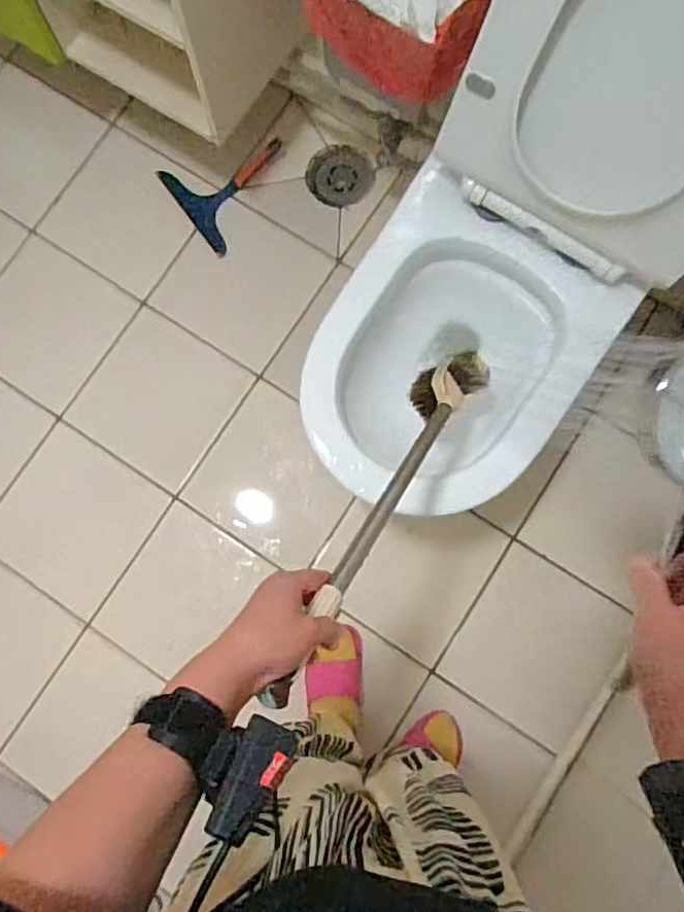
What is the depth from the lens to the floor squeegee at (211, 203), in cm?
129.5
